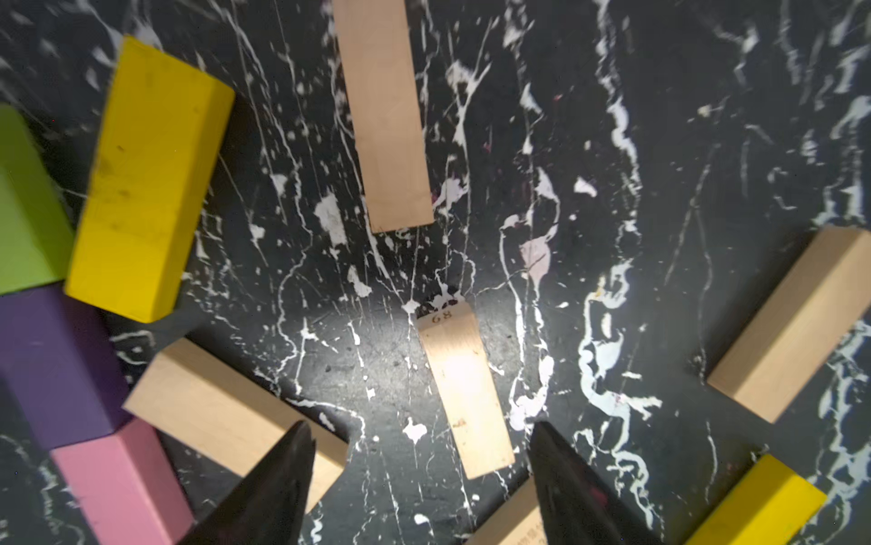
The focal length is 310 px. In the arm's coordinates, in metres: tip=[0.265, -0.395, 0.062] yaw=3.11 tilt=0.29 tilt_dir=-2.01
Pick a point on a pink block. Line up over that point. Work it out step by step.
Pink block: at (116, 470)
Spot straight below the gripper: (414, 358)
Error right in the picture ≈ -0.129 m
Error up in the picture ≈ -0.037 m
Picture right, in the arm's axes = (cos(yaw), sin(yaw)) = (cos(3.11), sin(3.11)) = (-1.000, 0.032)
Picture up, in the arm's axes = (-sin(yaw), cos(yaw)) = (-0.032, -1.000)
Move = error right × picture right + error up × picture up = -0.129 × (-1.000, 0.032) + (-0.037) × (-0.032, -1.000) = (0.130, 0.033) m
Target = tip + move = (0.265, -0.395) + (0.130, 0.033) = (0.395, -0.362) m
Distance to move = √(0.130² + 0.033²) = 0.134 m
Lined up to begin with (within 0.02 m)? 0.134 ≥ 0.02, so no
